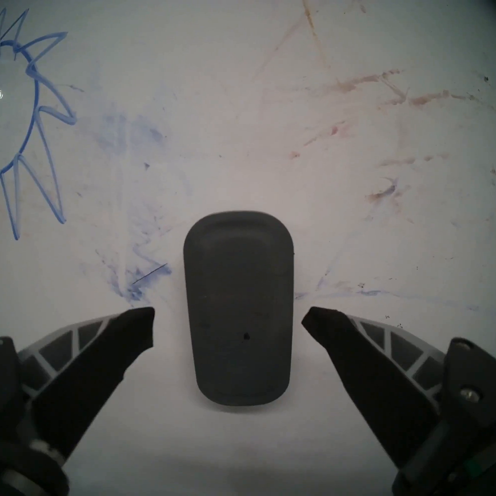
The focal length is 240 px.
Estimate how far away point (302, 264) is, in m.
0.150
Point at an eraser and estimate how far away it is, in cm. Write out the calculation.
Position in the image: (237, 308)
Edges: (188, 310), (293, 306)
Span in the image = √((293 − 188)² + (310 − 306)²) = 105 px
True span ≈ 5.9 cm
Distance from the camera = focal length × true span / span in the image = 240 × 5.9 / 105 = 13.5 cm
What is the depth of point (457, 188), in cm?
13.4
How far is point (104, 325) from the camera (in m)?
0.084
